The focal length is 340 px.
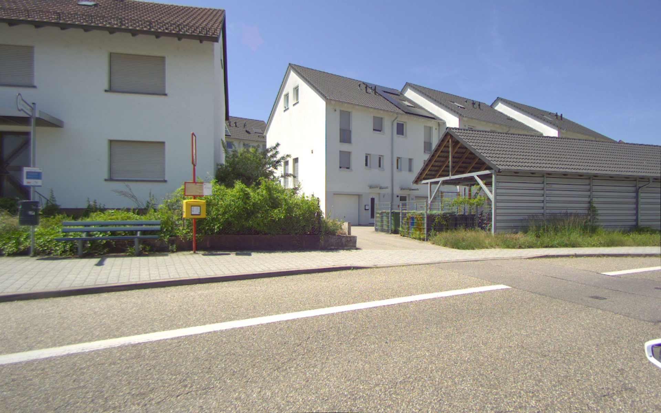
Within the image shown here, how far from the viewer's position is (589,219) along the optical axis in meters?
14.4

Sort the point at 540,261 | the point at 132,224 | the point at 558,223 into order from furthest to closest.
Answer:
1. the point at 558,223
2. the point at 540,261
3. the point at 132,224

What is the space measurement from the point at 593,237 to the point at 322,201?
14.7 m

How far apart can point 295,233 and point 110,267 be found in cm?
455

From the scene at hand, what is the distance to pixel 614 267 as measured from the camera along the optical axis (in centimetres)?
869

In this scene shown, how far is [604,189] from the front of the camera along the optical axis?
584 inches

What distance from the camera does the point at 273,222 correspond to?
9.83 meters

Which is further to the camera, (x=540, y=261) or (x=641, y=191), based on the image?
(x=641, y=191)

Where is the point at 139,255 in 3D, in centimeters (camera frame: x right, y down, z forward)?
(-457, 105, 798)

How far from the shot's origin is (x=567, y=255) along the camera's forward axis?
34.2ft

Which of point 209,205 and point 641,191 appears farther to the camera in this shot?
point 641,191

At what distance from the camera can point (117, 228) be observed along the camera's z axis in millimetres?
8104

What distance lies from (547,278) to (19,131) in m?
15.3

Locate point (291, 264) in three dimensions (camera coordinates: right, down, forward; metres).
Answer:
(-0.92, 1.19, 7.51)

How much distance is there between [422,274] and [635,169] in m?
14.3

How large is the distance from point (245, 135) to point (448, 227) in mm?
39870

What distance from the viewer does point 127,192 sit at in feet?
36.3

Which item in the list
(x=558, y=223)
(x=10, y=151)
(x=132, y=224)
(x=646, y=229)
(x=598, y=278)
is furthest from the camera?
(x=646, y=229)

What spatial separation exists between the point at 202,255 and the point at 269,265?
6.44ft

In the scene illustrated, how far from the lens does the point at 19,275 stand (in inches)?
227

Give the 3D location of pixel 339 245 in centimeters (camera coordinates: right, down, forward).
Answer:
(18, 104, 1008)

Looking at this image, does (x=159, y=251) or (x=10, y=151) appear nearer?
(x=159, y=251)

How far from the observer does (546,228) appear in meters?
12.9
